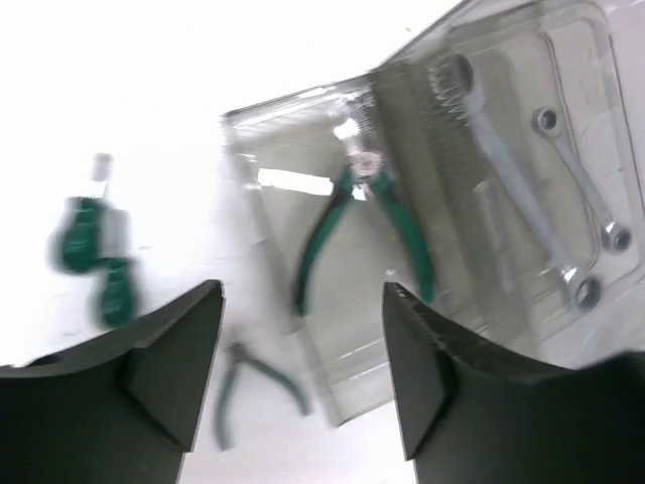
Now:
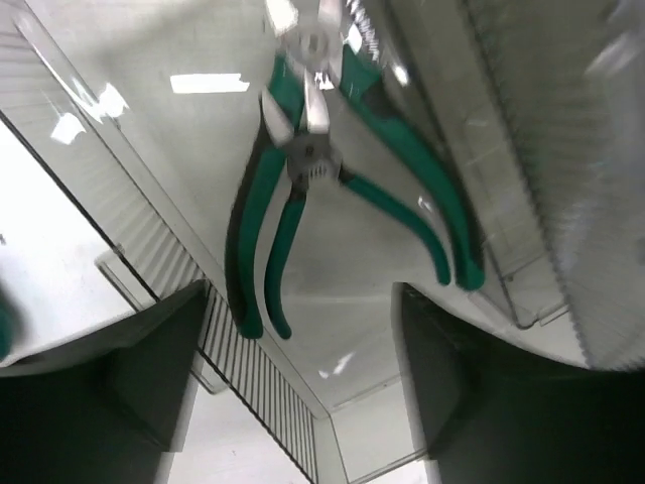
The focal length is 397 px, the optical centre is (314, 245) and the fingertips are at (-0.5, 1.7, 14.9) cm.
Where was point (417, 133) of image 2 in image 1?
[409, 218]
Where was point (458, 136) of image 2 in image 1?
[424, 231]
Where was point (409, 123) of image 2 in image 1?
[405, 212]
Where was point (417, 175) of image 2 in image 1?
[405, 240]
